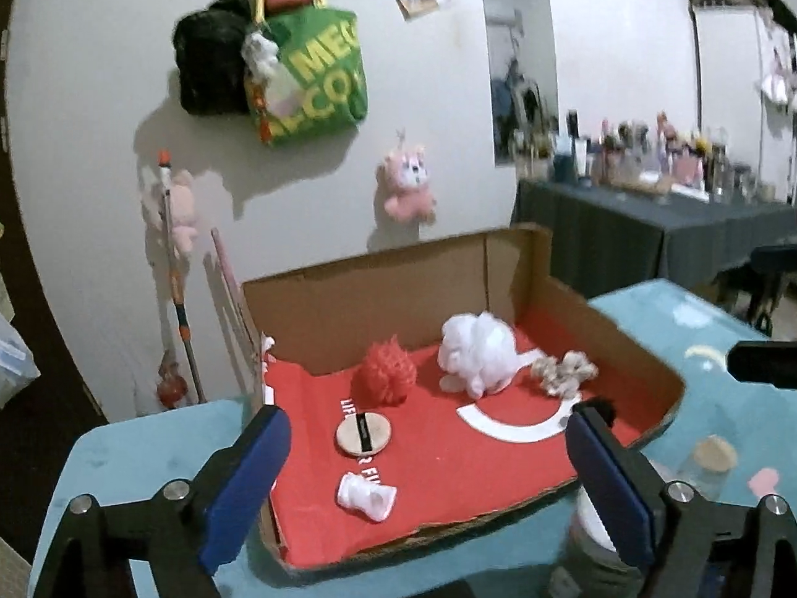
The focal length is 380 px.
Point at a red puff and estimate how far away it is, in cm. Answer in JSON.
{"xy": [386, 368], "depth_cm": 36.0}
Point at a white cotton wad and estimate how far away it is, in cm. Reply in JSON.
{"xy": [358, 494], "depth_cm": 26.9}
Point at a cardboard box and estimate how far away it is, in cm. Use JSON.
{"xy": [324, 315], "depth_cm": 41.0}
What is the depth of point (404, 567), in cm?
23.1
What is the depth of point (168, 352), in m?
1.124
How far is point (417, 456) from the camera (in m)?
0.322
